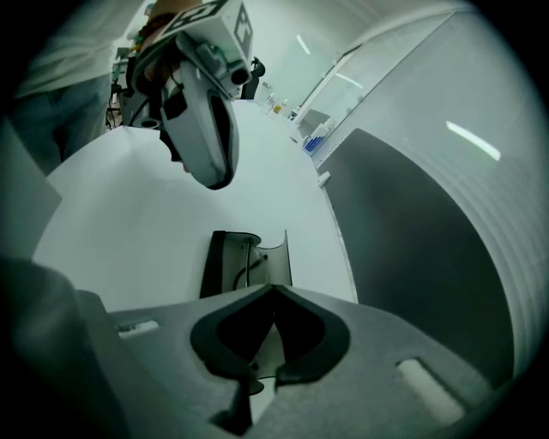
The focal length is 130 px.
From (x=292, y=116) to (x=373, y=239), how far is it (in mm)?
1607

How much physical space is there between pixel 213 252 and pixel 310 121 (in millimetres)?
1161

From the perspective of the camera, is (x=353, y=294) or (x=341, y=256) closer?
(x=353, y=294)

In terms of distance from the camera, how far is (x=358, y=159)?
1.112 feet

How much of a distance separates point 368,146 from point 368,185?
0.153 meters

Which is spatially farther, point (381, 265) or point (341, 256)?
point (341, 256)

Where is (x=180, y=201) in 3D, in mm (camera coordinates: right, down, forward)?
(-125, -22, 150)

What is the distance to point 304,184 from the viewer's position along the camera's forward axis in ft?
1.262

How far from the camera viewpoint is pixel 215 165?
0.263ft

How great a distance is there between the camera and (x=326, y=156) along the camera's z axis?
514 millimetres

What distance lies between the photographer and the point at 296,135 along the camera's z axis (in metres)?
0.821

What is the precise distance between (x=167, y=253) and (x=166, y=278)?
0.027 m

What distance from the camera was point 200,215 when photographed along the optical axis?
0.157m

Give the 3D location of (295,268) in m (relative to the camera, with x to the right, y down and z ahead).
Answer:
(0.032, 0.077, 0.190)

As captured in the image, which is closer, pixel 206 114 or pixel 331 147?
pixel 206 114

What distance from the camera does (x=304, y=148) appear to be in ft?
2.169

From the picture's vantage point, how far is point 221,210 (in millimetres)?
179

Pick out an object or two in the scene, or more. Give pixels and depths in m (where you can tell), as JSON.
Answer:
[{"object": "case", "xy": [225, 261], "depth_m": 0.135}, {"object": "glasses", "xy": [248, 255]}]
